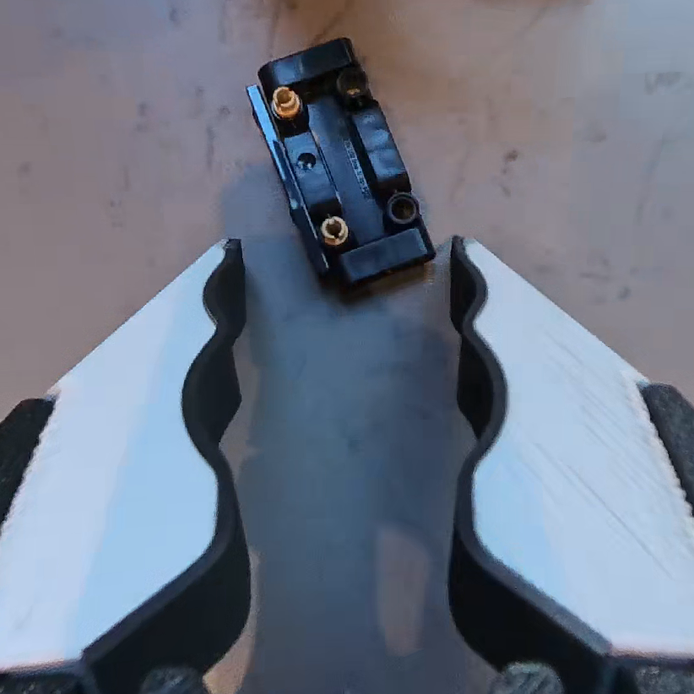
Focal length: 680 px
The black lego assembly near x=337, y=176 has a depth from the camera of 155 mm.
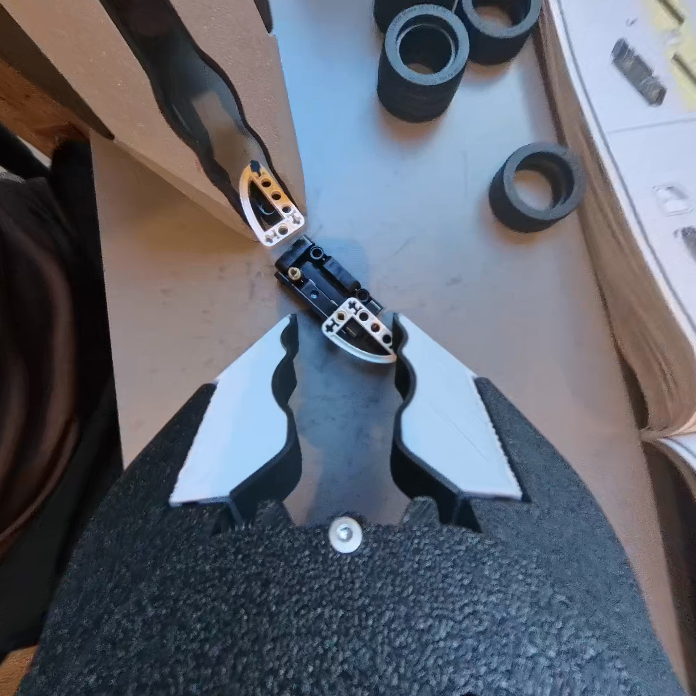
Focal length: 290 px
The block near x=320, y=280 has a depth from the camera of 154 mm.
